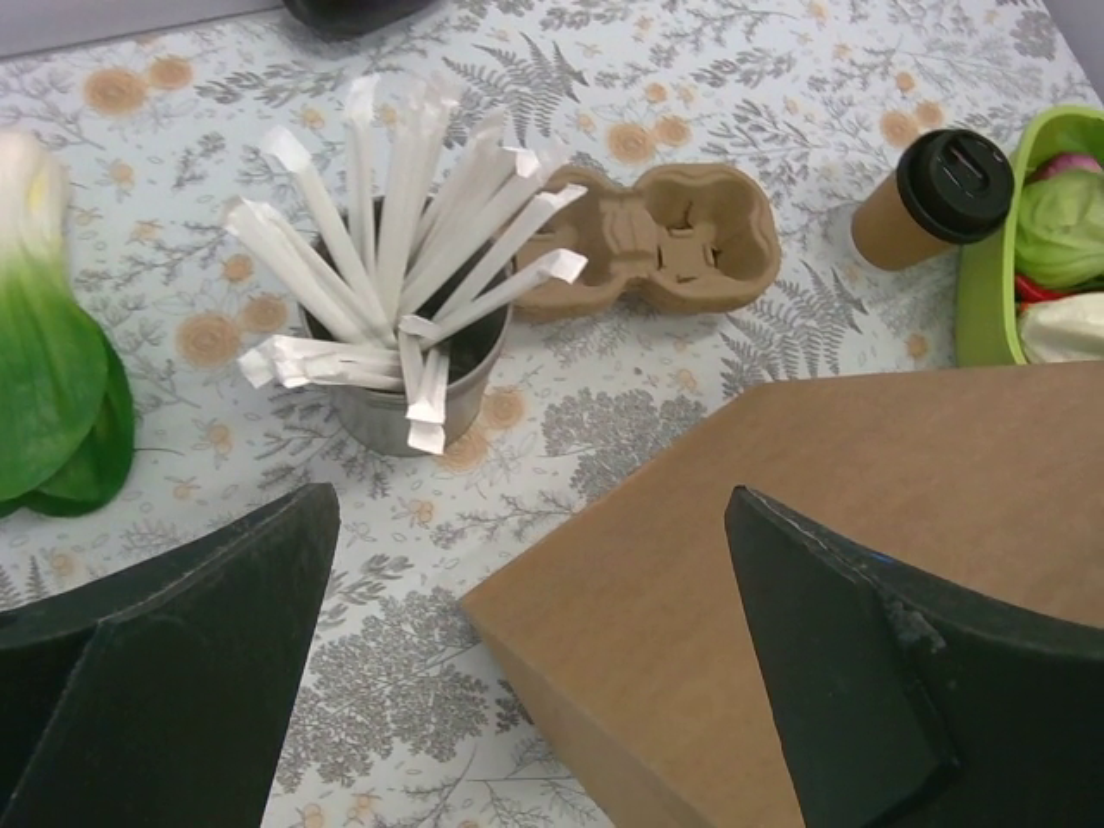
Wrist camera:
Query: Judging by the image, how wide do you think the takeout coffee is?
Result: approx. 3.0 inches
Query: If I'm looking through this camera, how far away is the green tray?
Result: approx. 20.0 inches
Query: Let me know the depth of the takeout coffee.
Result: approx. 18.4 inches
